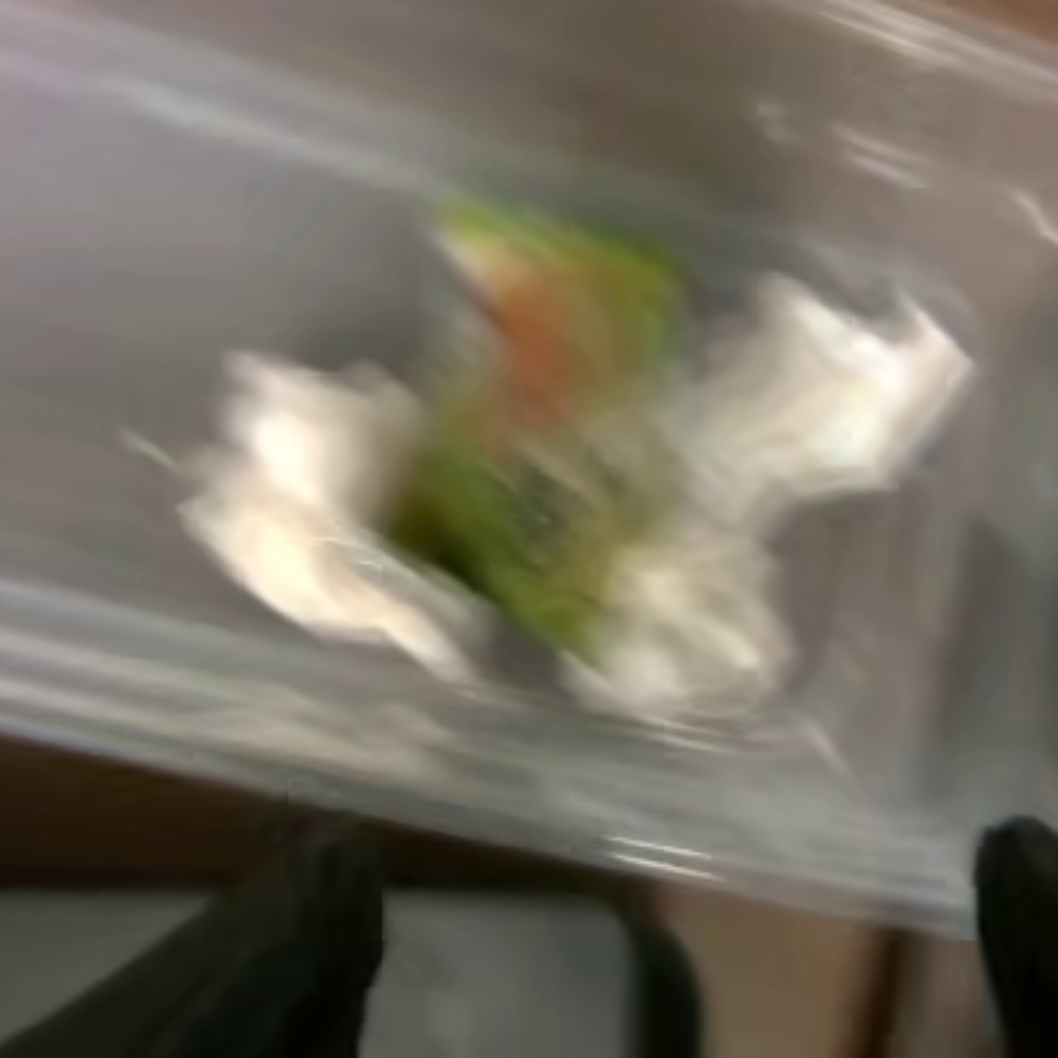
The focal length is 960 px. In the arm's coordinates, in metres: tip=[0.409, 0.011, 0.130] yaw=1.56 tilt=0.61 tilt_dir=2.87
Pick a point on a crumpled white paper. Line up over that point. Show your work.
Crumpled white paper: pixel (312, 521)
Spot straight below the gripper: (564, 748)
Error right in the picture ~ -0.055 m
Error up in the picture ~ 0.048 m
Picture right, in the arm's axes = (cos(yaw), sin(yaw)) = (cos(1.56), sin(1.56)) = (0.011, 1.000)
Picture up, in the arm's axes = (-sin(yaw), cos(yaw)) = (-1.000, 0.011)
Move = error right * picture right + error up * picture up = -0.055 * (0.011, 1.000) + 0.048 * (-1.000, 0.011) = (-0.049, -0.054) m
Goal = tip + move = (0.409, 0.011) + (-0.049, -0.054) = (0.360, -0.043) m
Length of the move = sqrt((-0.049)**2 + (-0.054)**2) = 0.073 m
Lined up before the move (within 0.02 m)? 0.073 >= 0.02, so no
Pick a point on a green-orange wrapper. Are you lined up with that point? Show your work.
Green-orange wrapper: pixel (533, 442)
Spot straight below the gripper: (564, 748)
Error right in the picture ~ -0.011 m
Error up in the picture ~ 0.063 m
Picture right, in the arm's axes = (cos(yaw), sin(yaw)) = (cos(1.56), sin(1.56)) = (0.011, 1.000)
Picture up, in the arm's axes = (-sin(yaw), cos(yaw)) = (-1.000, 0.011)
Move = error right * picture right + error up * picture up = -0.011 * (0.011, 1.000) + 0.063 * (-1.000, 0.011) = (-0.063, -0.010) m
Goal = tip + move = (0.409, 0.011) + (-0.063, -0.010) = (0.346, 0.001) m
Length of the move = sqrt((-0.063)**2 + (-0.010)**2) = 0.064 m
Lined up (within 0.02 m)? 0.064 >= 0.02, so no
